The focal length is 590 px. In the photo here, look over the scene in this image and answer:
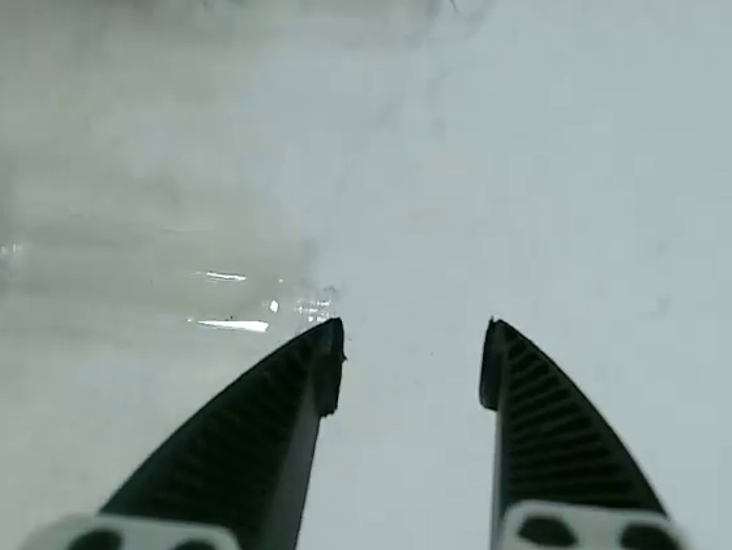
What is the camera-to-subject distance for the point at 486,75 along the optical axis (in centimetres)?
25.2

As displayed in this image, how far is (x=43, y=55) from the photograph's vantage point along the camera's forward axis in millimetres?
201

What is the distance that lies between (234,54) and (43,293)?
0.356 feet

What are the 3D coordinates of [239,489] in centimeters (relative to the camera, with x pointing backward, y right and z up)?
(-8.9, -1.9, -3.2)

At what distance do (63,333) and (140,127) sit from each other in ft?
0.256

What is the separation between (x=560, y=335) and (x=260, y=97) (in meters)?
0.175

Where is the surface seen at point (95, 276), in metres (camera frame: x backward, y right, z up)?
(-0.216, -0.096, -0.001)

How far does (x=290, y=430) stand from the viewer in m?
0.104

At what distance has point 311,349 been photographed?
0.125 metres

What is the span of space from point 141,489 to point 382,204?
0.579ft

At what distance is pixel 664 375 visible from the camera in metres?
0.308

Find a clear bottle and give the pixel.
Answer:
(163, 299)

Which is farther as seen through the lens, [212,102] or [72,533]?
[212,102]

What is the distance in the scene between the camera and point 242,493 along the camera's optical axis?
3.49 inches

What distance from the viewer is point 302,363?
12.1cm

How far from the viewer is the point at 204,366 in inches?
9.10

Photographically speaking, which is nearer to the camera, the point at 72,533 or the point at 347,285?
the point at 72,533

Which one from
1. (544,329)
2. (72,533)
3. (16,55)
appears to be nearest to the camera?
(72,533)
